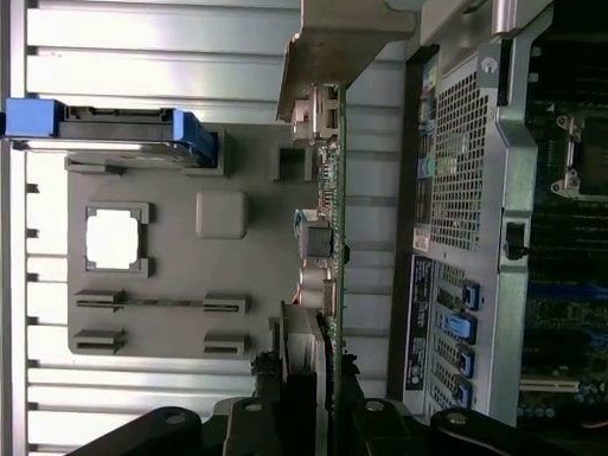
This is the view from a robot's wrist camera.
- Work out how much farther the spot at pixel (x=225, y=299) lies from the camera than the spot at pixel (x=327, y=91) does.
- 25.1 centimeters
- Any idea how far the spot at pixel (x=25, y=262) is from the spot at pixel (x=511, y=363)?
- 39.4 centimeters
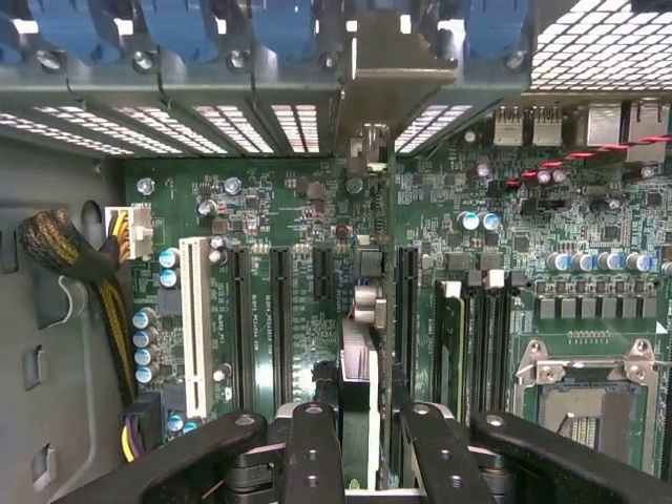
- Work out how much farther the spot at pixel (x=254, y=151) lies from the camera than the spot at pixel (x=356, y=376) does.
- 6.0 centimeters
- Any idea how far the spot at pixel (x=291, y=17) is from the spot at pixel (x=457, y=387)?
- 18.3 centimeters
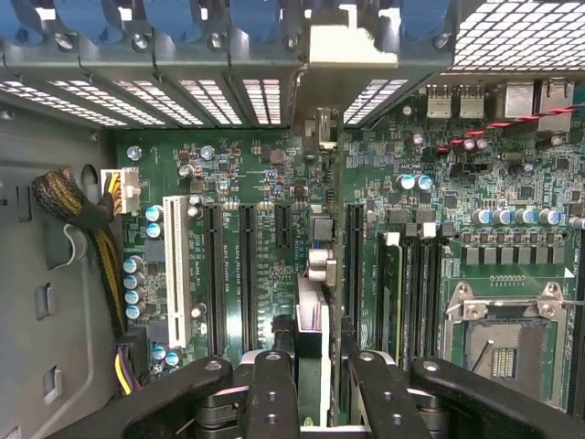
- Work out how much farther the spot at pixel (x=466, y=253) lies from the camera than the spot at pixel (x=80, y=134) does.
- 2.9 centimeters
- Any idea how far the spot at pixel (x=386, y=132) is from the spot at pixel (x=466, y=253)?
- 8.5 centimeters
